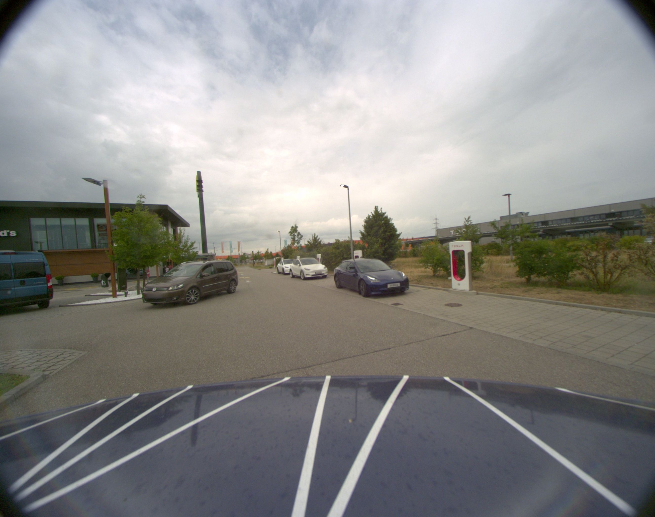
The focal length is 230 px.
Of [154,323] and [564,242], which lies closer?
[154,323]

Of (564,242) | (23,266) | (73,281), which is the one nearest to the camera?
(23,266)

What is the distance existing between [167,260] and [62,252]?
2446cm

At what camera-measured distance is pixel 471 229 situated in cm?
2984

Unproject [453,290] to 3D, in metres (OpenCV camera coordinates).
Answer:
(4.40, 1.02, 8.11)

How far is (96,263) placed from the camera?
27.7 m

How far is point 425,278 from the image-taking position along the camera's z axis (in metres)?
12.4

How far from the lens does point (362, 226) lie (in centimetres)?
2256

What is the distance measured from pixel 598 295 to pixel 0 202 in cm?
4499

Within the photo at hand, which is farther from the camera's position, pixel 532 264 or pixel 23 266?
pixel 23 266

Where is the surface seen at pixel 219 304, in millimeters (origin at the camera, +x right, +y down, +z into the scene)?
(-4401, 1734, 9237)

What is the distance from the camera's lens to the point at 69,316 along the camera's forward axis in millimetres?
8583

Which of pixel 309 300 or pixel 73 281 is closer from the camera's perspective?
pixel 309 300

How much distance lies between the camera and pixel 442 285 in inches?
391

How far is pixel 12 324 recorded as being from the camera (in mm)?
7877

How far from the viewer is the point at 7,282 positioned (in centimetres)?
898

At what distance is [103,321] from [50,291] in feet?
18.8

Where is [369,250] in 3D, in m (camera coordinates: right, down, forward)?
(3.11, -0.83, 17.76)

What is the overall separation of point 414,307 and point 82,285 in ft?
119

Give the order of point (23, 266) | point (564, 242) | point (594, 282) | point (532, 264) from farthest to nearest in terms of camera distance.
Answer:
1. point (564, 242)
2. point (23, 266)
3. point (532, 264)
4. point (594, 282)

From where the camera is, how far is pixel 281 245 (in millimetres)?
36148

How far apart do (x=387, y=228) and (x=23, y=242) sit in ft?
128

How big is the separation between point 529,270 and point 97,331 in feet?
43.5
